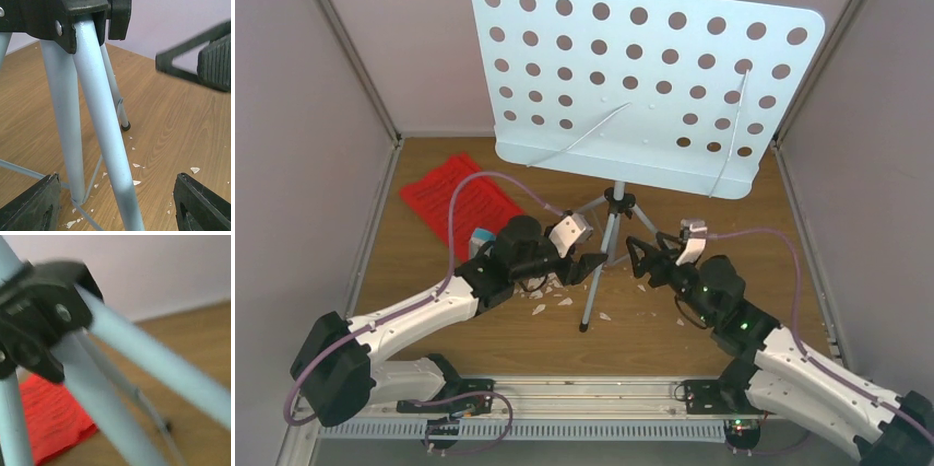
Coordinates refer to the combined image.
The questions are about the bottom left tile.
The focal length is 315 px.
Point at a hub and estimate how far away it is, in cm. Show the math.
Location: (26, 318)
Edges: (1, 379), (60, 260)
Span in pixels = √((60 − 1)² + (379 − 260)²) = 133 px
Physical span ≈ 5.5 cm
Distance from the camera = focal length × physical span ÷ span in pixels = 315 × 5.5 ÷ 133 = 13.0 cm
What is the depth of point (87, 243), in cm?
64.4
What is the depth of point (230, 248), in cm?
53.0
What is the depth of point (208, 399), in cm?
13.4
